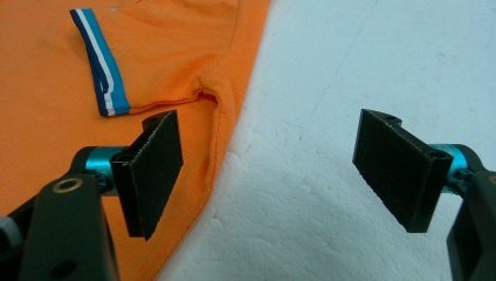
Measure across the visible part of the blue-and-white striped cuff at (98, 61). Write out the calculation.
Actual size ≈ 1.9 cm
Edge pixels: (90, 64), (113, 57)
Size in the image = √((113 - 90)² + (64 - 57)²) = 24 px
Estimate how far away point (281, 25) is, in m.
0.226
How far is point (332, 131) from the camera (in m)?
0.148
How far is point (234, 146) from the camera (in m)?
0.147
